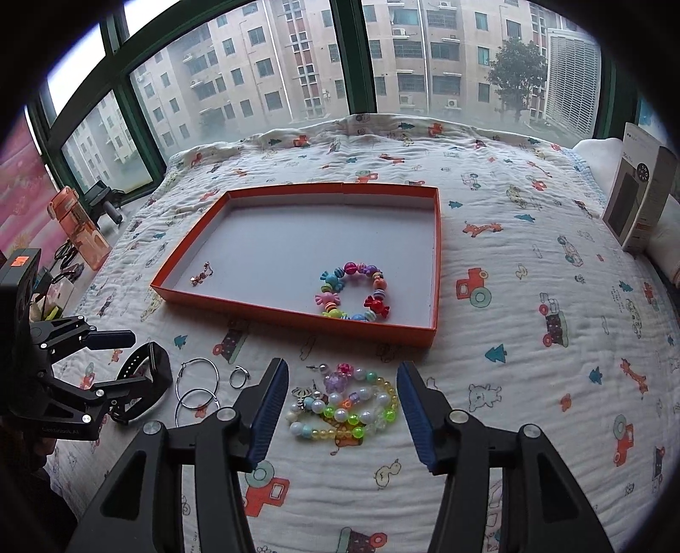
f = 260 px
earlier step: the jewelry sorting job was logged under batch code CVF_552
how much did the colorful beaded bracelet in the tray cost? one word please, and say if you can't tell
unknown

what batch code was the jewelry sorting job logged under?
the jewelry sorting job was logged under batch code CVF_552.

How far back is the spot at pixel (290, 86) relative to the black wristband at (162, 367), as seen by the camera? Tell me briefly.
Estimated 23.1 centimetres.

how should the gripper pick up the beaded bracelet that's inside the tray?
pinch a few beads gently, lift slowly

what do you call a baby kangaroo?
a joey

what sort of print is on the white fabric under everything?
small colorful vehicles, animals and trees

Can you tell how far the patterned quilt at (531, 340) is from the camera? Tell me briefly.
17.2 centimetres.

